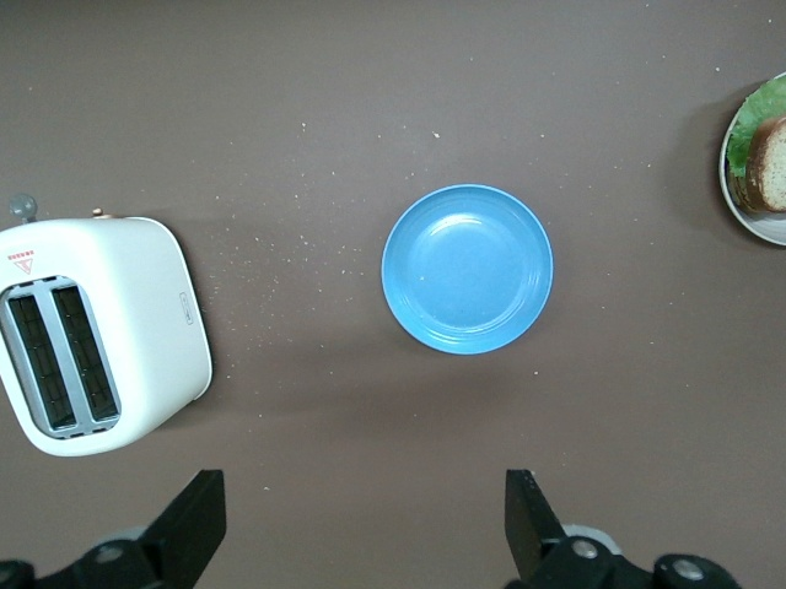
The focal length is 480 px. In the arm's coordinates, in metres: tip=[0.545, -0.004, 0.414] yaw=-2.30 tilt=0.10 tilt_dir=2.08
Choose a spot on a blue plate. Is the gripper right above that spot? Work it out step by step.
Blue plate: pixel (468, 263)
Going straight down, the gripper lands at: (399, 291)
Error right in the image ≈ 0.082 m
Error up in the image ≈ 0.032 m
Image right, in the arm's axes = (cos(yaw), sin(yaw)) = (cos(-2.30), sin(-2.30)) = (-0.666, -0.746)
Image up, in the arm's axes = (-sin(yaw), cos(yaw)) = (0.746, -0.666)
Move = error right × image right + error up × image up = 0.082 × (-0.666, -0.746) + 0.032 × (0.746, -0.666) = (-0.031, -0.082) m
Target = tip + move = (0.545, -0.004) + (-0.031, -0.082) = (0.514, -0.086) m
Distance to move = √((-0.031)² + (-0.082)²) = 0.088 m
Lined up (within 0.02 m)? 0.088 ≥ 0.02, so no
